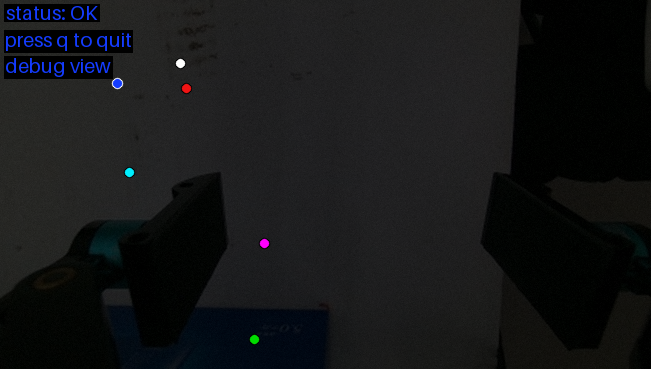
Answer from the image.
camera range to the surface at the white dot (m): 0.26
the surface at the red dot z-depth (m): 0.26
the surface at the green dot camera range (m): 0.25
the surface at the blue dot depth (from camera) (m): 0.26
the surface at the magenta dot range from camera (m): 0.28
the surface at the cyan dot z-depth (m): 0.27
